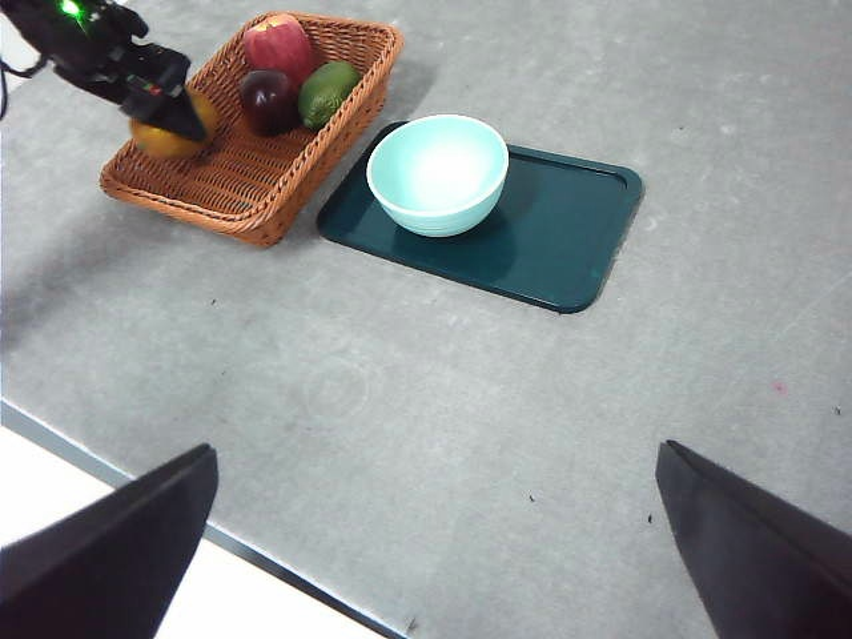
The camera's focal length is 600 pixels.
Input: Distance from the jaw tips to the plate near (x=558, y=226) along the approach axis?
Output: about 40.8 cm
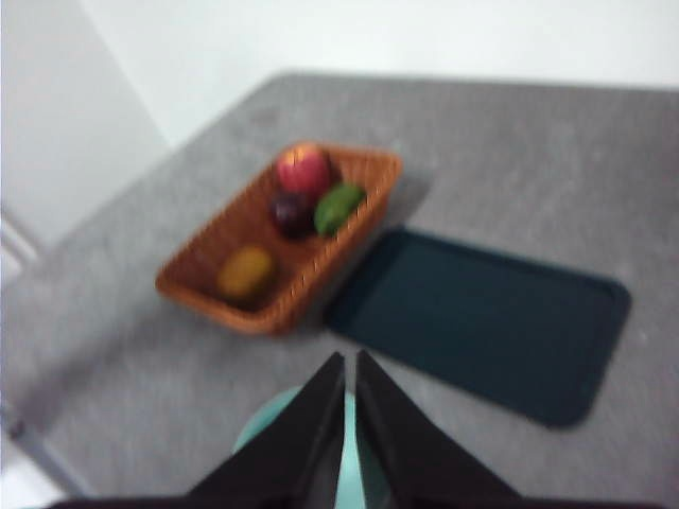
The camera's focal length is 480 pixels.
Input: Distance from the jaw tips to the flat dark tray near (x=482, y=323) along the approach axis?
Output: about 30.0 cm
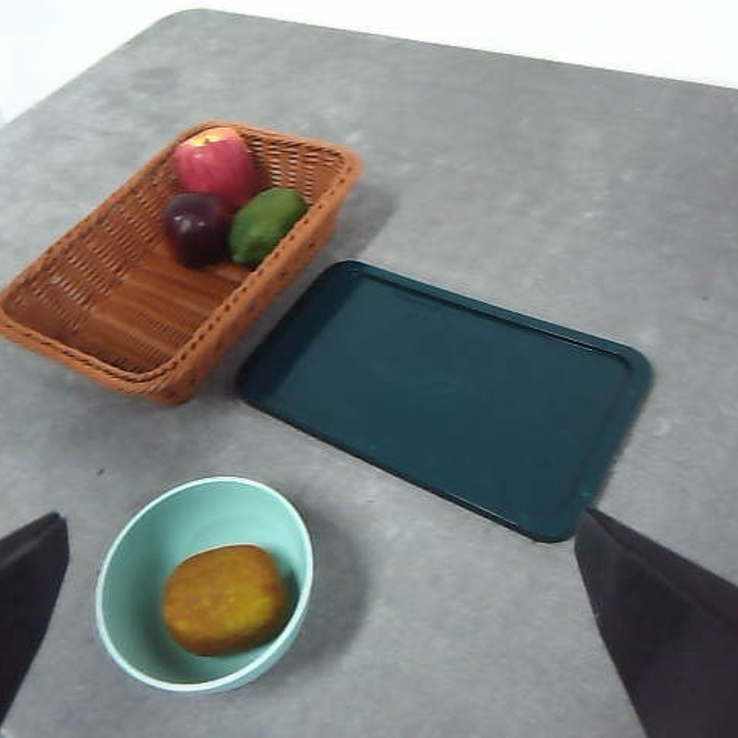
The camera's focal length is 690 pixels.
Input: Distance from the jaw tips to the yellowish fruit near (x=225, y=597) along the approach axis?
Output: about 20.5 cm
